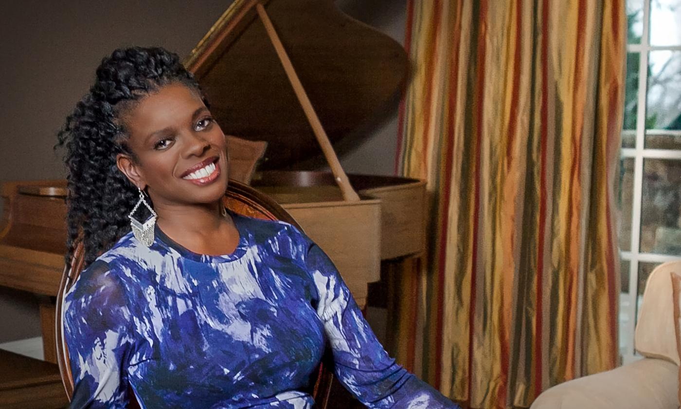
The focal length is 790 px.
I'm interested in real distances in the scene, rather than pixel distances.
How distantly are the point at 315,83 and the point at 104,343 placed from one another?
2.24 m

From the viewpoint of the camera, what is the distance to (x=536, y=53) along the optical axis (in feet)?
10.9

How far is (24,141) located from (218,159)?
8.10ft

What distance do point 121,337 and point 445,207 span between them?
2.49 meters

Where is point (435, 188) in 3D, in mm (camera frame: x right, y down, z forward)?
(442, -73, 3656)

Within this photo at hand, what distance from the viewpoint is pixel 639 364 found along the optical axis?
2.12 m

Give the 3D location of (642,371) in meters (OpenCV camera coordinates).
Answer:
(0.79, 0.44, 2.06)

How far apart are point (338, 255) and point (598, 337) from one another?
130 centimetres

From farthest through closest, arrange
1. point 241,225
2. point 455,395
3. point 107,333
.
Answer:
point 455,395 → point 241,225 → point 107,333

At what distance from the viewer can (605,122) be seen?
3197mm

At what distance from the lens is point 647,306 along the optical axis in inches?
86.7

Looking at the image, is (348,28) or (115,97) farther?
(348,28)

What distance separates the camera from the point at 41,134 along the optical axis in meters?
3.61

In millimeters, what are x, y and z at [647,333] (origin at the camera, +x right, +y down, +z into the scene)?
(851, 356, 2180)

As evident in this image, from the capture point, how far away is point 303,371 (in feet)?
4.72

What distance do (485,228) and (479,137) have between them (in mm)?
408

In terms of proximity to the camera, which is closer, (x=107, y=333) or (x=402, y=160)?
(x=107, y=333)

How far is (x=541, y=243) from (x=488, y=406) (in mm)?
776

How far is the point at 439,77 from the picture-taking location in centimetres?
356

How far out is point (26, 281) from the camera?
2697 mm

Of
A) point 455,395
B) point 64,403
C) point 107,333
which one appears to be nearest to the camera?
point 107,333

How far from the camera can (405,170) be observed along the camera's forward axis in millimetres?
3711

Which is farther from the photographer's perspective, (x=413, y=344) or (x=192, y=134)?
(x=413, y=344)
